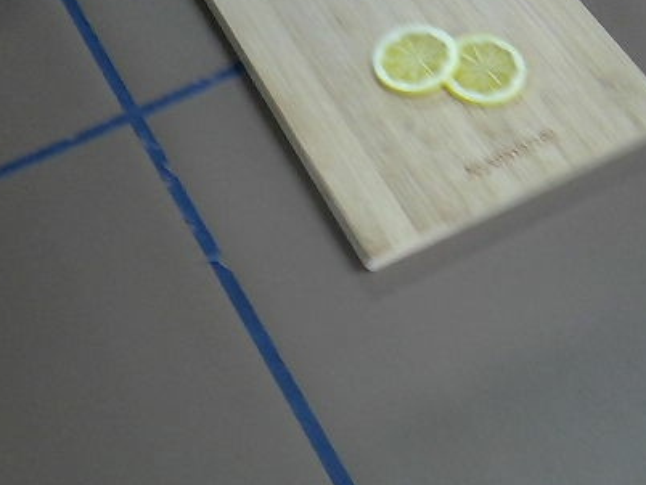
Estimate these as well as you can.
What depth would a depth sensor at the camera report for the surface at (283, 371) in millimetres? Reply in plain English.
432 millimetres, roughly.
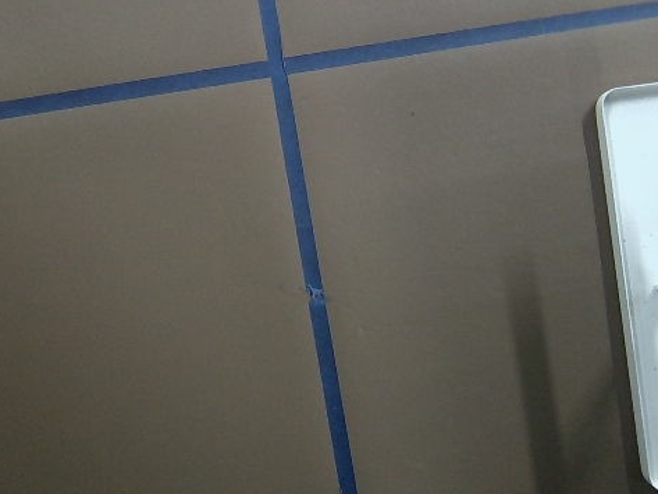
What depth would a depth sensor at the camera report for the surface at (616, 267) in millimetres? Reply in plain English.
392 millimetres, roughly.
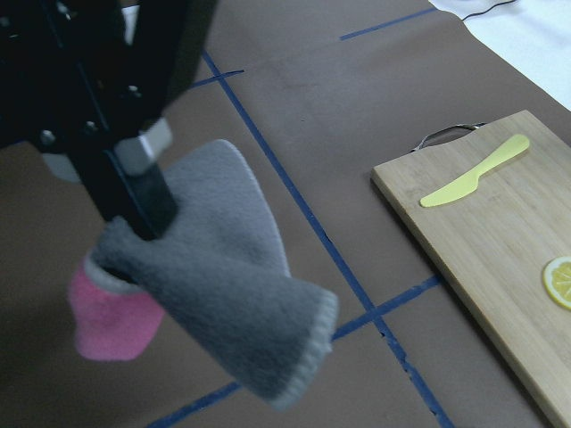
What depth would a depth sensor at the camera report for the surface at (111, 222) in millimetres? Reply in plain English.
177 millimetres, roughly.
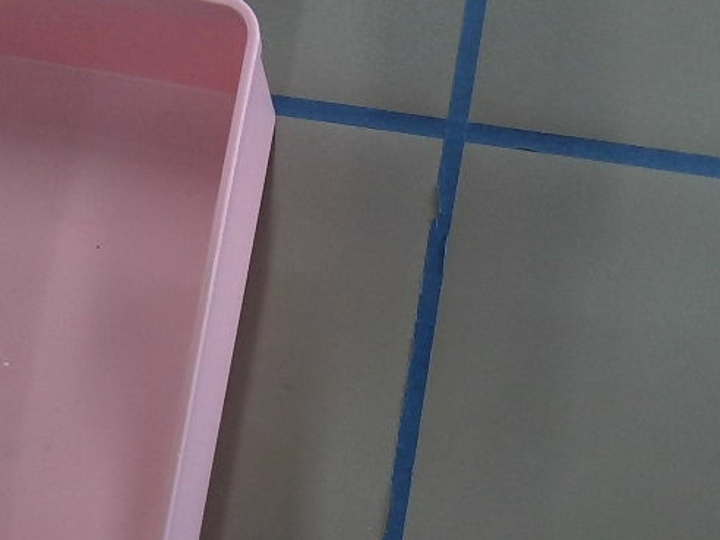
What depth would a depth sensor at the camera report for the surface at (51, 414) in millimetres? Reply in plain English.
340 millimetres, roughly.
